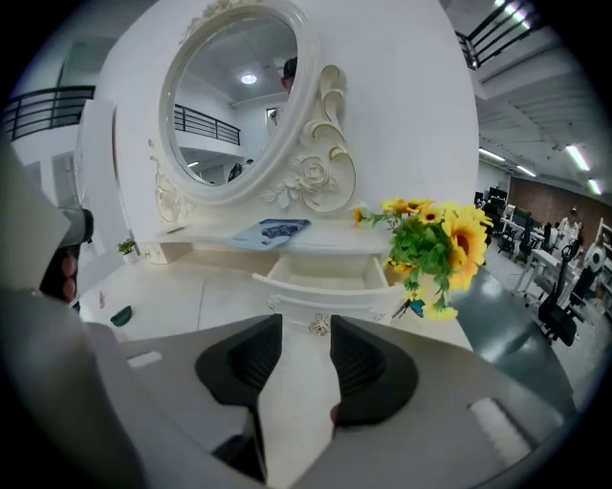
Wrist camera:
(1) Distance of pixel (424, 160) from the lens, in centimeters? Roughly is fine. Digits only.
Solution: 23
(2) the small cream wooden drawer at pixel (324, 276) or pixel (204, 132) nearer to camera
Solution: small cream wooden drawer at pixel (324, 276)
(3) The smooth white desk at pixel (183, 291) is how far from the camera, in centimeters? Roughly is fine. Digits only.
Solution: 24
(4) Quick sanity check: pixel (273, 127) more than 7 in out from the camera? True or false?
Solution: true
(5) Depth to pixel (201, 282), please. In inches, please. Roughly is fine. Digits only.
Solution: 11
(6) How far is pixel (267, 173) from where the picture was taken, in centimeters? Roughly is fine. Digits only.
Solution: 28
